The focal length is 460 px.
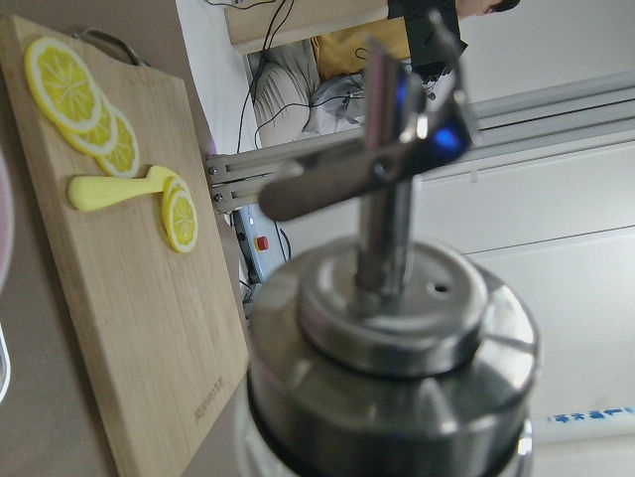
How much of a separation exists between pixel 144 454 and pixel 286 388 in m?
0.241

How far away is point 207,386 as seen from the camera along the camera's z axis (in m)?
0.423

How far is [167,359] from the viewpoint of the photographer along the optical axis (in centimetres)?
36.5

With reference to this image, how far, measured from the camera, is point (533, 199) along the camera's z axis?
235.4cm

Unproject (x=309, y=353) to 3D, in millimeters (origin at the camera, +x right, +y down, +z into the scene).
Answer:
(-3, 34, 136)

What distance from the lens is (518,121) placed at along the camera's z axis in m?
0.492

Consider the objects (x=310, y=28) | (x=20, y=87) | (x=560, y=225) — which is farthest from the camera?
(x=560, y=225)

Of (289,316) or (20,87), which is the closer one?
(289,316)

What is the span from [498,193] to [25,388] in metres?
2.402

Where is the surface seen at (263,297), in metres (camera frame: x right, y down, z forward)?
(-0.019, 0.021, 0.159)

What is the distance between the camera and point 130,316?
0.326m

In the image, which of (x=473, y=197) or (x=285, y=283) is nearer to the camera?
(x=285, y=283)

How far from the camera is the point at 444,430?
118mm

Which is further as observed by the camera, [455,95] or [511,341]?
[511,341]

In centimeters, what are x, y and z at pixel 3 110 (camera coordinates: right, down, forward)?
(-18.4, -7.4, 26.6)

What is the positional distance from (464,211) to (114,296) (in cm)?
227.7

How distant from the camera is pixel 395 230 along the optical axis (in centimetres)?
13.2

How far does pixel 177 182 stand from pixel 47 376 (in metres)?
0.198

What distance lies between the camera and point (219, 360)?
0.460 meters

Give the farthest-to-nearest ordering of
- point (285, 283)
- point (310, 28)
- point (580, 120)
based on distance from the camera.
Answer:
point (310, 28), point (580, 120), point (285, 283)

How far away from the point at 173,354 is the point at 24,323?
5.35 inches

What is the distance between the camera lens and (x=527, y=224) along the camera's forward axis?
2.370 m

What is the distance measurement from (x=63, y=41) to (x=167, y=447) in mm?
295
